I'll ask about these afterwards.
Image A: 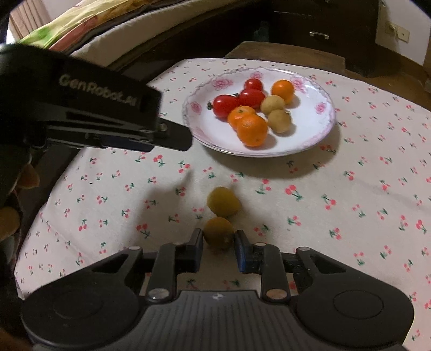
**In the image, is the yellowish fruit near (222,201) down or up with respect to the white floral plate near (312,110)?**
down

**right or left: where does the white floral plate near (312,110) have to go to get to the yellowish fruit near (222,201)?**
left

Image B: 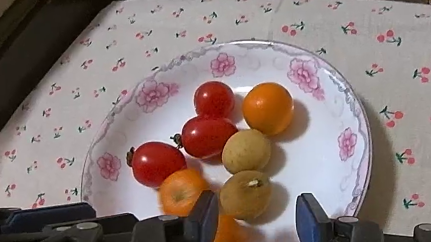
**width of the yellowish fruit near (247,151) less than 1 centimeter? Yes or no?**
No

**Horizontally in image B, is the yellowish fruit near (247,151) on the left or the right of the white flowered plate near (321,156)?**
left

